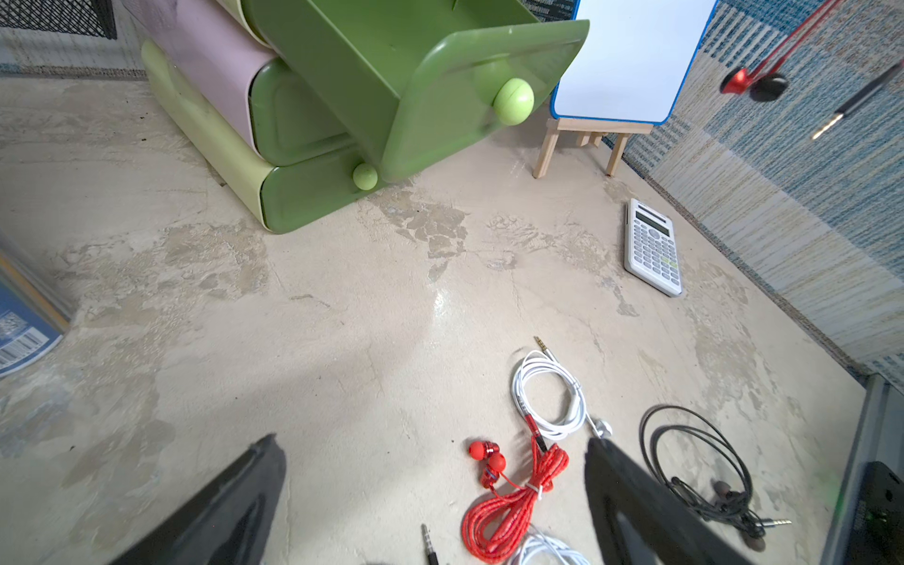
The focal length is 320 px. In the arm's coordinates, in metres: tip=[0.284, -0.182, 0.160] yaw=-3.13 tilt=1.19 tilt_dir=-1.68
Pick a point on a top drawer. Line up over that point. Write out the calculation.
Top drawer: pixel (444, 71)
Where the gripper would land: (372, 510)
Offset right in the picture ≈ -0.013 m, ignoring height (the point only appears right of the landing spot because of the viewpoint)
Offset up in the picture ≈ 0.117 m
Picture right, in the arm's axes = (cos(yaw), sin(yaw)) = (cos(-3.13), sin(-3.13)) = (-1.000, -0.012)
Picture up, in the arm's axes = (-sin(yaw), cos(yaw)) = (0.012, -1.000)
Move = offset right * picture right + offset up * picture up = -0.013 * (-1.000, -0.012) + 0.117 * (0.012, -1.000) = (0.014, -0.117) m
New position = tip + move = (0.284, -0.182) + (0.014, -0.117) = (0.298, -0.299) m
Distance to move = sqrt(0.014^2 + (-0.117)^2) = 0.118 m
Lined up before the move (within 0.02 m)? 0.118 >= 0.02, so no
